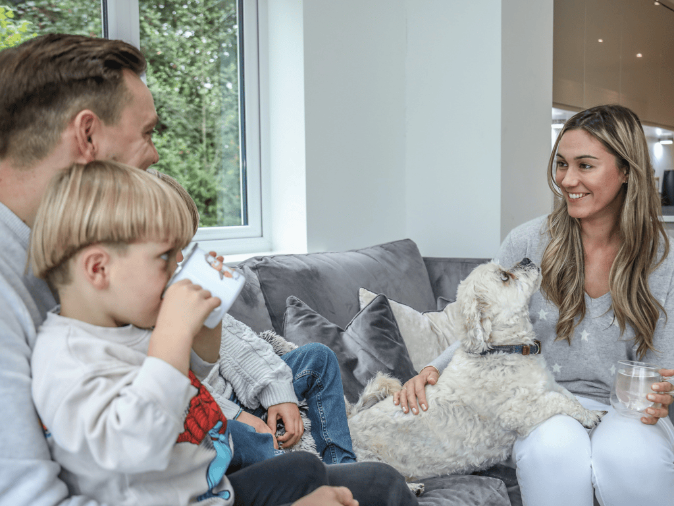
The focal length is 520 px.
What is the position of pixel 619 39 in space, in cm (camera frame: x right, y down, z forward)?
(242, -183, 446)

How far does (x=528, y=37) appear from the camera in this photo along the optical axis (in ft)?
10.0

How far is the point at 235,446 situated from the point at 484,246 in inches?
88.2

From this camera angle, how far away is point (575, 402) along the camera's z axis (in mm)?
1487

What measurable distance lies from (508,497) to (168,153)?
6.44 ft

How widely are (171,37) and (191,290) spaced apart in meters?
2.06

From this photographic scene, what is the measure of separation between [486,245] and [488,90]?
2.83 ft

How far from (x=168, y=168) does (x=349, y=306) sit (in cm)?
110

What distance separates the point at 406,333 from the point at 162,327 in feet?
4.79

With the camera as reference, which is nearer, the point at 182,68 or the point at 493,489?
the point at 493,489

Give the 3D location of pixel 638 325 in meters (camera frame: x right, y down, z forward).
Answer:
(0.91, 0.22, 1.57)

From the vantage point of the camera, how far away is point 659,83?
17.0 ft

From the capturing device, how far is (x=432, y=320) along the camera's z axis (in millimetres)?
2146

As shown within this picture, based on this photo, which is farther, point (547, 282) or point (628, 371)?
point (547, 282)

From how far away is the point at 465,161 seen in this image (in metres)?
3.01

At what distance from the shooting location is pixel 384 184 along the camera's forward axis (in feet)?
10.1

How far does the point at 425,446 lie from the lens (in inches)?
58.9

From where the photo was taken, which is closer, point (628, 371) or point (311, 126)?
point (628, 371)

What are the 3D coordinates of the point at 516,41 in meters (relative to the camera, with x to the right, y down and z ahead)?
(1.02, -1.21, 2.96)

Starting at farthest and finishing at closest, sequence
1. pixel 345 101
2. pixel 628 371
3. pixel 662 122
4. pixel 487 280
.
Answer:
pixel 662 122 → pixel 345 101 → pixel 487 280 → pixel 628 371

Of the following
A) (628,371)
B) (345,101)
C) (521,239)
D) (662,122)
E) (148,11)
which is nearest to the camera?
(628,371)

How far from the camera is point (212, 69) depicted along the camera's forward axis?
2562 millimetres

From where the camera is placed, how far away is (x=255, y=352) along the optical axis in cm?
138
